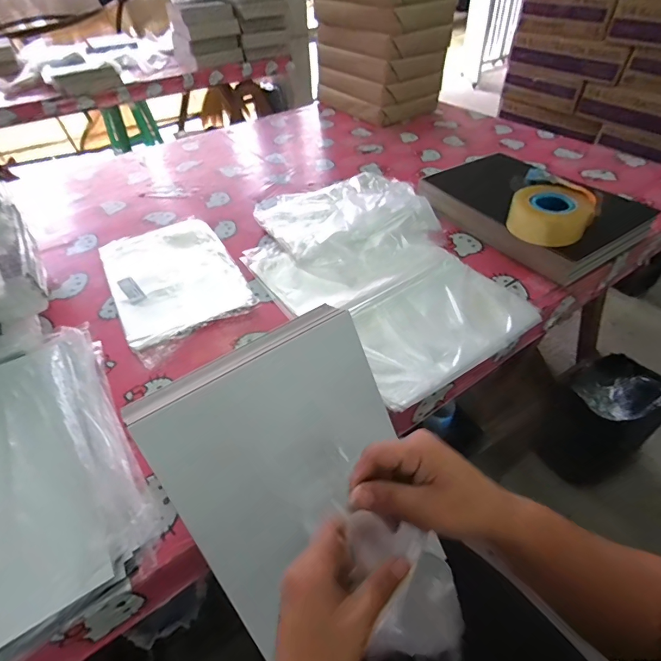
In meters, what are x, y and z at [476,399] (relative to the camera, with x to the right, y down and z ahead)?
(0.541, 0.255, 1.487)

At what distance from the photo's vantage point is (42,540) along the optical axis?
42.6 centimetres

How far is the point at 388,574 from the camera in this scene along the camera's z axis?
26.2 cm

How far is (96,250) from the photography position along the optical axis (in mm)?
850

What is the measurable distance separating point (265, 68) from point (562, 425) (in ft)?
7.190

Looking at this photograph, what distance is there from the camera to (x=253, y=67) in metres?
2.080

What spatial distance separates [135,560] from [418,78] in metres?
1.472

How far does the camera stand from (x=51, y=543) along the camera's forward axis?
42.2 centimetres

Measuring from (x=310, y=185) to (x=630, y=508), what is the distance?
1418 millimetres

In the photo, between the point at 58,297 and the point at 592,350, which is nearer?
the point at 58,297

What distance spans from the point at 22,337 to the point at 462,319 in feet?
2.226

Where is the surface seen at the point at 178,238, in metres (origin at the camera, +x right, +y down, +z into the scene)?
(-0.318, -0.192, 0.840)

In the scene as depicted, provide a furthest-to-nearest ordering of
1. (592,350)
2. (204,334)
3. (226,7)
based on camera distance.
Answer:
(226,7) > (592,350) > (204,334)

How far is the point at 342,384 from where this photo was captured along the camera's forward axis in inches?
18.17

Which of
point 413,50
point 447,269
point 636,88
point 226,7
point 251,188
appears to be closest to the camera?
point 447,269

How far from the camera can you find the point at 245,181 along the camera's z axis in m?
1.070

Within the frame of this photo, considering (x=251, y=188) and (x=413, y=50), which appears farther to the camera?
(x=413, y=50)

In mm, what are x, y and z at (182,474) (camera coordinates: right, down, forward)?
(-150, 145, 406)

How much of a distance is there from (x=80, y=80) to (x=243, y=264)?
1686 millimetres

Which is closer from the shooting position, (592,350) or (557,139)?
(557,139)

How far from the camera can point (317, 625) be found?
0.249 meters

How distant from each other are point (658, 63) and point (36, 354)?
210.8cm

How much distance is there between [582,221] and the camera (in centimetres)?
67.8
